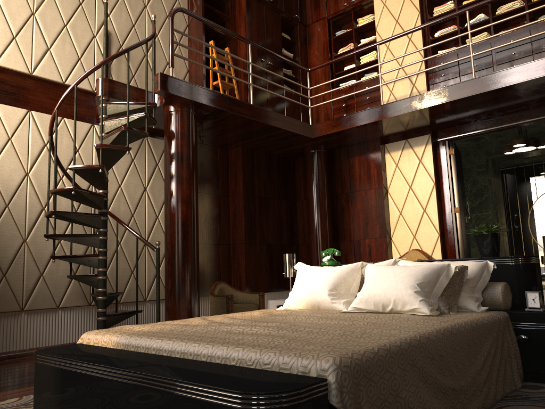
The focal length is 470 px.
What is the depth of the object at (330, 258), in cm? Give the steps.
Edges: (321, 254), (340, 254)
Real size ≈ 15.5 cm
Size in the image = 340 - 321 = 19 px
Distance from the camera = focal length · real size / size in the image = 470 · 15.5 / 19 = 383.4 cm
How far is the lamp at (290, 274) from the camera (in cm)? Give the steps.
Edges: (290, 253), (290, 291)
Real size ≈ 29.9 cm
Size in the image = 291 - 253 = 38 px
Distance from the camera = focal length · real size / size in the image = 470 · 29.9 / 38 = 369.8 cm
